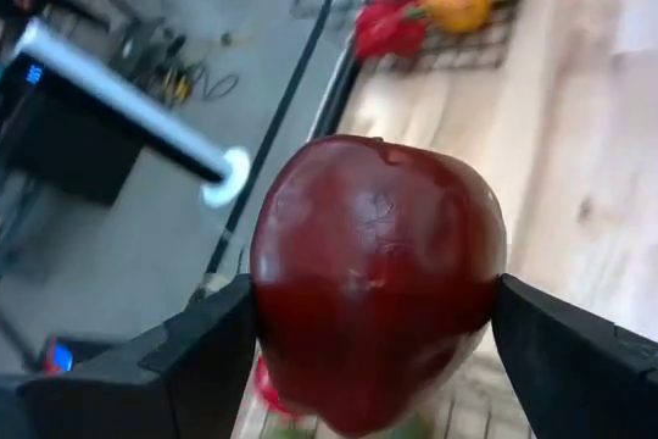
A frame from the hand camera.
How far is the fingertip position from the red fruit @ (x=380, y=238)?
Answer:
around 2.9 centimeters
